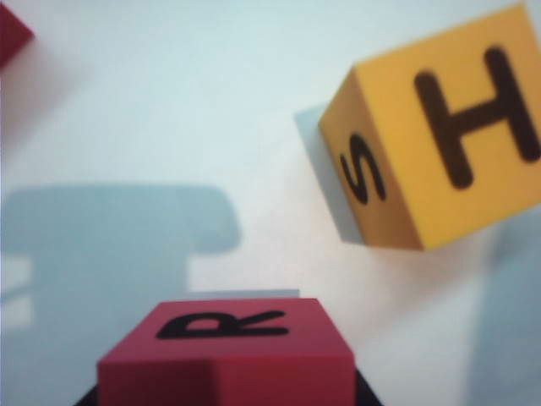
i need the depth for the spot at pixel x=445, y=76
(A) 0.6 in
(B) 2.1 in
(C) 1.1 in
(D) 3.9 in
(D)
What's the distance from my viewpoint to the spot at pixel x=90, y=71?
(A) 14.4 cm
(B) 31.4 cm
(A)
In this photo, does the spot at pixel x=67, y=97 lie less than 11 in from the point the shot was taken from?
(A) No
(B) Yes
(B)
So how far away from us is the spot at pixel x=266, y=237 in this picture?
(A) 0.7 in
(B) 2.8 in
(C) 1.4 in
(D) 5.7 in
(D)
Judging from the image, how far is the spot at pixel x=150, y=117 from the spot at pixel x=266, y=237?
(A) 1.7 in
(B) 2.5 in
(B)
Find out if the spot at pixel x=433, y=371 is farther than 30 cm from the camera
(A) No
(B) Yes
(A)
